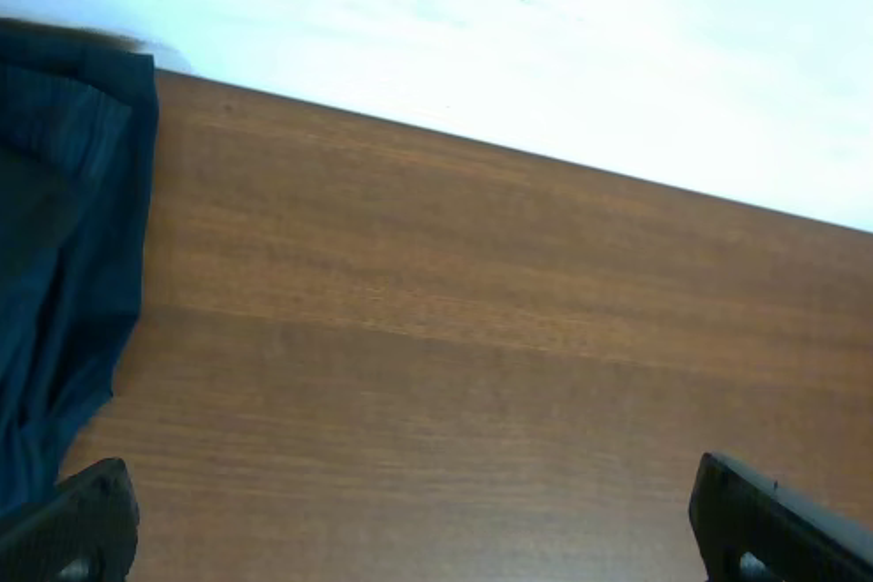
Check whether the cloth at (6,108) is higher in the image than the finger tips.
Yes.
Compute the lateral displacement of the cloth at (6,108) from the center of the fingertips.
Left by 21.3 centimetres.
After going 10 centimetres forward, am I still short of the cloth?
Yes.
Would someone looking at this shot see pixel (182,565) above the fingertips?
No.
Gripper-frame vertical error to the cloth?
Up by 2.5 centimetres.
